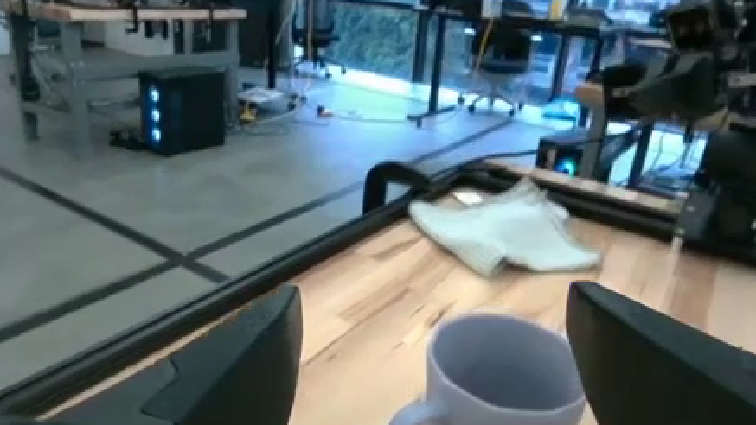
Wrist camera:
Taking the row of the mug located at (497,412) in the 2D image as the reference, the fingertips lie above it.
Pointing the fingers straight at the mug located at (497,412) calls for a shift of 5 centimeters right and 13 centimeters down.
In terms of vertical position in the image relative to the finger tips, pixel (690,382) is further down.
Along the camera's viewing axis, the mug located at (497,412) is 27 centimeters out.
